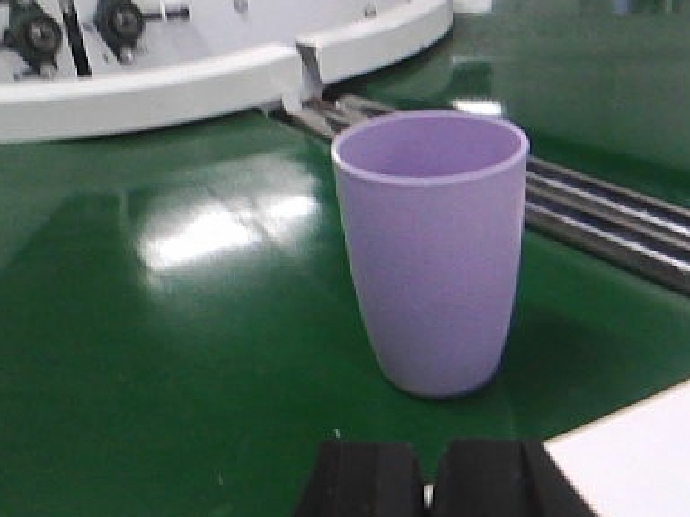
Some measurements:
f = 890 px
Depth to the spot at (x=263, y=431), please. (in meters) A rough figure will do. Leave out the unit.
0.36

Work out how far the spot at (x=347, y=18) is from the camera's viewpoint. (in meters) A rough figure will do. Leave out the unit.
1.15

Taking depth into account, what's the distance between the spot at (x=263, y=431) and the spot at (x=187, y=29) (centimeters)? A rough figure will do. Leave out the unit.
95

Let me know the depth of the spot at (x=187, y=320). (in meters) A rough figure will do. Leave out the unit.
0.45

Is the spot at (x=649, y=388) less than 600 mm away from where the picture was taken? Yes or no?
Yes.

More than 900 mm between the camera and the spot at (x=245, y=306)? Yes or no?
No.

